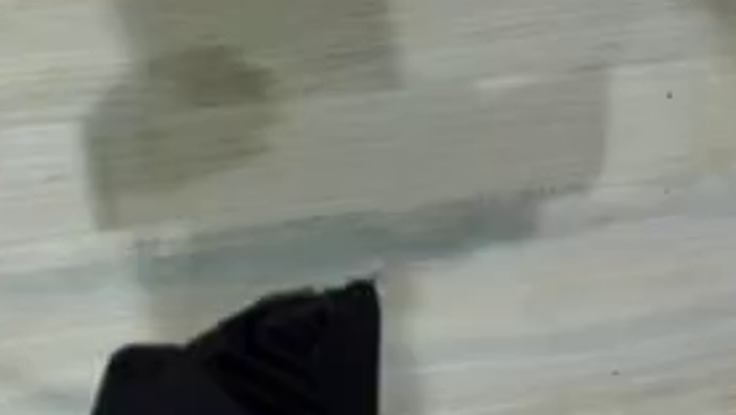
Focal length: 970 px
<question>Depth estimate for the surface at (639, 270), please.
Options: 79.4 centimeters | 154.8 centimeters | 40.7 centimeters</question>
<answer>40.7 centimeters</answer>
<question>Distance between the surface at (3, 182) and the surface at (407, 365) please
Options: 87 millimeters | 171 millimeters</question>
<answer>171 millimeters</answer>
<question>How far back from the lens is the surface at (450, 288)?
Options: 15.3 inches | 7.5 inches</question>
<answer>15.3 inches</answer>
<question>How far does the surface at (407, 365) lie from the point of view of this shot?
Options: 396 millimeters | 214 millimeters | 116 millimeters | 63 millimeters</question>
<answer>396 millimeters</answer>
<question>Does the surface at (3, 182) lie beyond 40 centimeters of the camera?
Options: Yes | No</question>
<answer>No</answer>
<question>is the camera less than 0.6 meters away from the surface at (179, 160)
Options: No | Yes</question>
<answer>Yes</answer>
